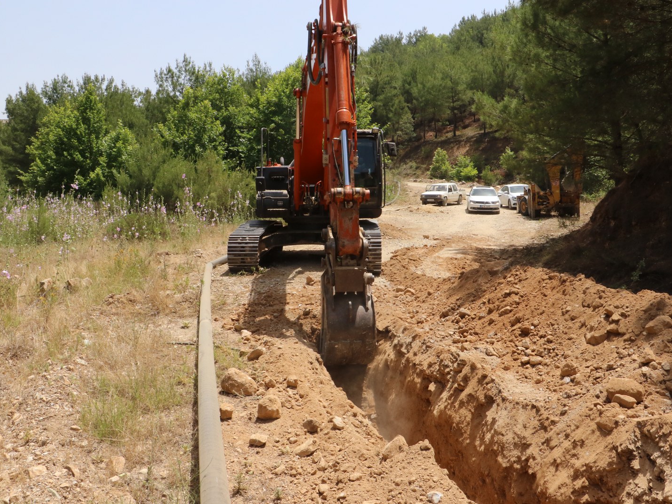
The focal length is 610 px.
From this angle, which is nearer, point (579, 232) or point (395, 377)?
point (395, 377)

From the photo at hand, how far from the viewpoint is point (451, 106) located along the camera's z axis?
216 ft

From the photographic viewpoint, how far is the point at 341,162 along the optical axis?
7.26m

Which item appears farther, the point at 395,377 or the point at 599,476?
the point at 395,377

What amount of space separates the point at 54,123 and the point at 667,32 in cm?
3729

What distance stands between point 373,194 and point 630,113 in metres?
5.03

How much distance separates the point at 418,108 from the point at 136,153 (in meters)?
51.2

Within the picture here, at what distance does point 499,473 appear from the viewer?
513cm

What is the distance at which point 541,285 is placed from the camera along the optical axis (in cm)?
759

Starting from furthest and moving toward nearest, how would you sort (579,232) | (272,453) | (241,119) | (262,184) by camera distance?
1. (241,119)
2. (262,184)
3. (579,232)
4. (272,453)

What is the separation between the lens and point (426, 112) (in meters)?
68.9

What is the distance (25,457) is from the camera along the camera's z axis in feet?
13.7

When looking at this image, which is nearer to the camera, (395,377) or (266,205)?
(395,377)

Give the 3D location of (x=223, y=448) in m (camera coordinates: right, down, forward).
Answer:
(-0.75, 1.31, 4.10)

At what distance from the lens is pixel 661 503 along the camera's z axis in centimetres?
376

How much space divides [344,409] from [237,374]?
3.44 feet

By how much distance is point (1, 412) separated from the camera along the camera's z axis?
4.77 metres

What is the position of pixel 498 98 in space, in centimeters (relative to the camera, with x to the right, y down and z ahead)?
(1426, -1343, 5381)

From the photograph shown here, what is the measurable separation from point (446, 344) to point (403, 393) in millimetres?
763

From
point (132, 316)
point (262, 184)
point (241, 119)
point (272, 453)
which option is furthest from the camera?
point (241, 119)

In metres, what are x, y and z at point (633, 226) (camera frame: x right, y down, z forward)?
(4.38, -0.38, 9.00)

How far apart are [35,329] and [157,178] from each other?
1442 centimetres

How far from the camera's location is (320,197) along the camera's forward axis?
11.3 m
